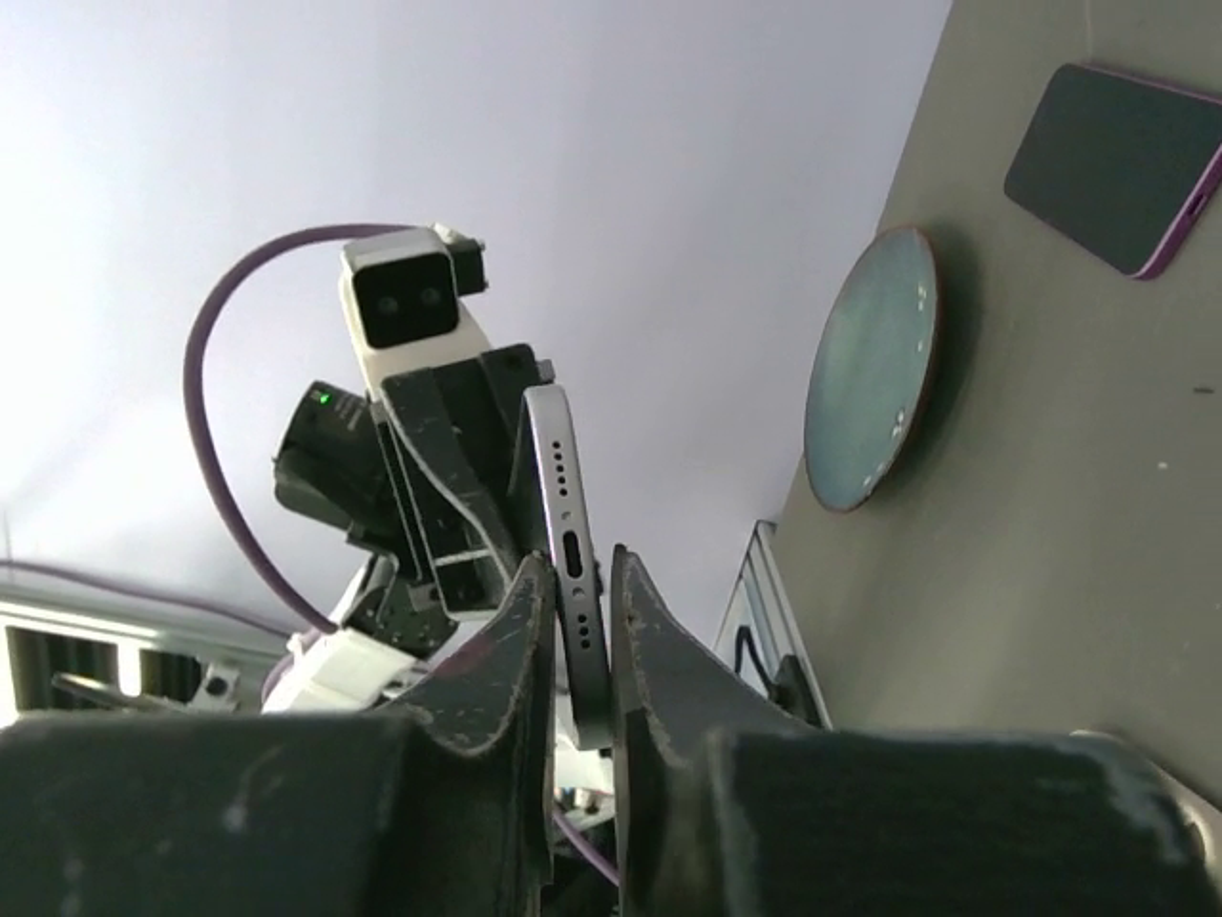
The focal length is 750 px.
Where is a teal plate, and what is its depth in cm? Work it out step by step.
Position in the image: (881, 333)
Edge pixels: (839, 510), (905, 227)
Apparent size = sqrt((905 - 839)**2 + (510 - 227)**2) = 291 px
True size ~ 20.6 cm
Depth = focal length * true size / apparent size = 750 * 20.6 / 291 = 53.1 cm
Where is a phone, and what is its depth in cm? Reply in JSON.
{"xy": [1117, 163], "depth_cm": 34.1}
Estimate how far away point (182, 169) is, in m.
0.666
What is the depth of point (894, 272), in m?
0.547
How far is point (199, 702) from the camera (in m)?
0.882
